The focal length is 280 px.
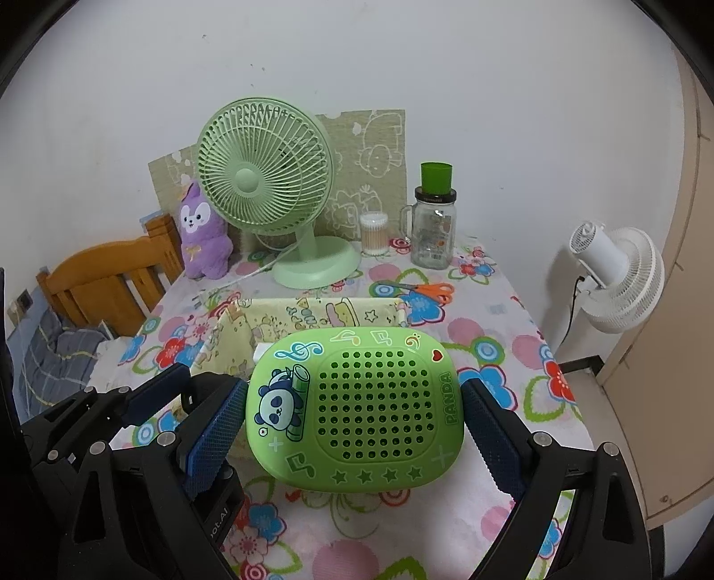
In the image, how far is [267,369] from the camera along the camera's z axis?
0.114 meters

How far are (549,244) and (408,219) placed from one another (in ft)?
1.380

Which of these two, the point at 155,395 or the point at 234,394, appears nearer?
the point at 234,394

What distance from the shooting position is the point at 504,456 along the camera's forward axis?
0.068 metres

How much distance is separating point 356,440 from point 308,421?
20mm

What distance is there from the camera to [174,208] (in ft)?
1.791

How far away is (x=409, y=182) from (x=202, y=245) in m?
0.455

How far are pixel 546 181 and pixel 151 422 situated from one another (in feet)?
2.988

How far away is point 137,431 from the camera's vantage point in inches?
10.33

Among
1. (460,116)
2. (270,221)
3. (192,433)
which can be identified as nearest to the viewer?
(192,433)

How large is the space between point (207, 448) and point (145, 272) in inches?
31.17

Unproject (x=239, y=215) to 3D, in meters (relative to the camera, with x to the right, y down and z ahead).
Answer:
(-0.171, -0.133, 0.365)

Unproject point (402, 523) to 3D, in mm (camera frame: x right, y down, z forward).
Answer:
(43, 197, 189)

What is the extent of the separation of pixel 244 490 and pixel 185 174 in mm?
635

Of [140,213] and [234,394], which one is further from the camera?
[140,213]

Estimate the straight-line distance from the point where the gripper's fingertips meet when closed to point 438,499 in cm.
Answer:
17.9

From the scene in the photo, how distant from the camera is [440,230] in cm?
44.0

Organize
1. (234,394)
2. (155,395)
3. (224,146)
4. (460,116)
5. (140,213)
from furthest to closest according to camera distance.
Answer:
1. (140,213)
2. (460,116)
3. (224,146)
4. (155,395)
5. (234,394)

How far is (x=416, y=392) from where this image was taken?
109mm

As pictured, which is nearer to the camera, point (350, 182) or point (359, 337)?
point (359, 337)

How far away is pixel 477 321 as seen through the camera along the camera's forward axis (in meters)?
0.378

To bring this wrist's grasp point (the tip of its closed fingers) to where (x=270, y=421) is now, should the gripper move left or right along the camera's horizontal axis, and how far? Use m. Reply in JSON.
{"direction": "left", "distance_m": 0.035}

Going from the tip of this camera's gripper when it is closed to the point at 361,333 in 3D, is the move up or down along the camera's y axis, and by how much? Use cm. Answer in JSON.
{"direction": "up", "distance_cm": 2.4}

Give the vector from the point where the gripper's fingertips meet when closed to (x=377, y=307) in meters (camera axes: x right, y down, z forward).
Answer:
(0.022, -0.035, 0.154)

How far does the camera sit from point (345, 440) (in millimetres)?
97

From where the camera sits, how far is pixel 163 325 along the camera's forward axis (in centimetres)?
43.6

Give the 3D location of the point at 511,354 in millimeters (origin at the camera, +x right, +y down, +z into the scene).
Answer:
(211, 65, 323)
